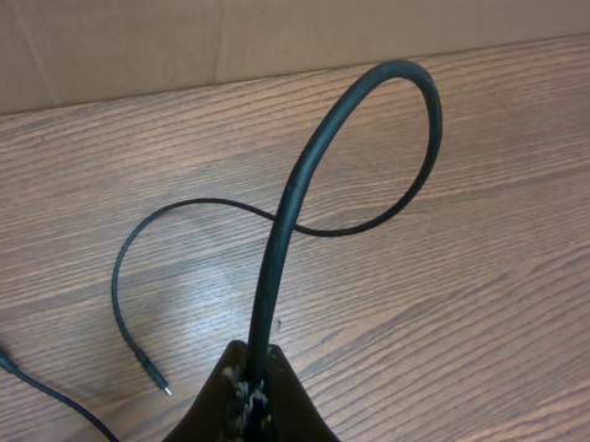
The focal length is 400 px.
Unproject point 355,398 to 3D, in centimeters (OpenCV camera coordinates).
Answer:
(5.1, 15.0, 34.2)

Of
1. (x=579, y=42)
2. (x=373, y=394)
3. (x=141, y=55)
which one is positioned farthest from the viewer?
(x=579, y=42)

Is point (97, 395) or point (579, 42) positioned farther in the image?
point (579, 42)

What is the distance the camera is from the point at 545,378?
399 millimetres

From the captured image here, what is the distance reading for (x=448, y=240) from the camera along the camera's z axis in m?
0.41

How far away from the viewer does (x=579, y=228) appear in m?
0.46

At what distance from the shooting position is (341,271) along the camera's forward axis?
0.37m

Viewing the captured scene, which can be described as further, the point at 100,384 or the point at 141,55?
the point at 141,55

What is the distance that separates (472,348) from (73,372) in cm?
34.7

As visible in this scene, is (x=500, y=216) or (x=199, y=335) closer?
(x=199, y=335)

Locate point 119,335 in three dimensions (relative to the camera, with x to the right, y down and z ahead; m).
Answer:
(-0.138, 0.090, 0.302)

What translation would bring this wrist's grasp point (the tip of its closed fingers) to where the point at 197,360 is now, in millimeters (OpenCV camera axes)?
(-69, 78, 219)

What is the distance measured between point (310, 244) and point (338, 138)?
0.384 ft

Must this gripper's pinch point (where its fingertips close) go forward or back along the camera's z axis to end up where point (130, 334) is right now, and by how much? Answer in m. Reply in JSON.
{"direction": "forward", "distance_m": 0.209}

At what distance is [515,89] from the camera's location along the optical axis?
1.637 feet

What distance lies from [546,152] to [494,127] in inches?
2.72

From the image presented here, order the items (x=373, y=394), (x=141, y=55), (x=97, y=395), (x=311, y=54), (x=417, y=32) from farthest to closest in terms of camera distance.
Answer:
(x=417, y=32) > (x=311, y=54) > (x=373, y=394) > (x=141, y=55) > (x=97, y=395)

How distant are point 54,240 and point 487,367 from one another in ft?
1.31

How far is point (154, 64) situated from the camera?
332 mm

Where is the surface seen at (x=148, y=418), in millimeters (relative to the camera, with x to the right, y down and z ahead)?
(-112, 150, 292)

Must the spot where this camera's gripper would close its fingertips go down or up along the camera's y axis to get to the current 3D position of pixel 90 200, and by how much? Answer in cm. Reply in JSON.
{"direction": "up", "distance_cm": 5.1}

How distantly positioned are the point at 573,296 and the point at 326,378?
0.28 meters

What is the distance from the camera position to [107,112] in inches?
13.68

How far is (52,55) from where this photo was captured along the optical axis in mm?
283

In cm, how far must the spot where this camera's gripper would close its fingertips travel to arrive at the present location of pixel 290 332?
25.4

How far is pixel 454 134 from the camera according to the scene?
452mm

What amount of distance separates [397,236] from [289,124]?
152 mm
